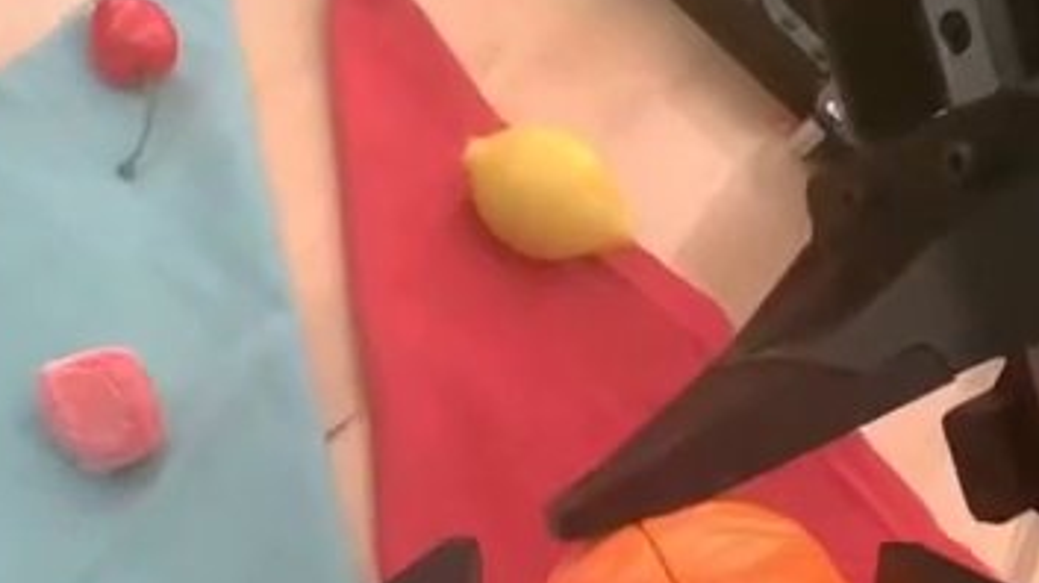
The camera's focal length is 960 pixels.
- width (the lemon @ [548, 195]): 4.4 cm
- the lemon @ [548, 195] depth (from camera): 31.3 cm
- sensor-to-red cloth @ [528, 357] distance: 31.8 cm
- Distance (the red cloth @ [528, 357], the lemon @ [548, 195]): 5.3 cm
